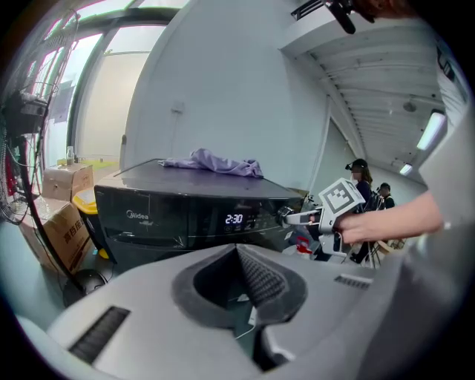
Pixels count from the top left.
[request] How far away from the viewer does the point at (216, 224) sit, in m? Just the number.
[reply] 0.231
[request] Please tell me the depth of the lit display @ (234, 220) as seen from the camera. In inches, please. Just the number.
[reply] 9.6
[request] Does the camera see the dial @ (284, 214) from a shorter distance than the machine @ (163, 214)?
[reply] No
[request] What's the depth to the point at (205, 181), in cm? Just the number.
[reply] 29.6
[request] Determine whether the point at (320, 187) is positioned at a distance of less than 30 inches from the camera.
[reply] No
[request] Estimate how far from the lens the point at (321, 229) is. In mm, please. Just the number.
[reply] 202
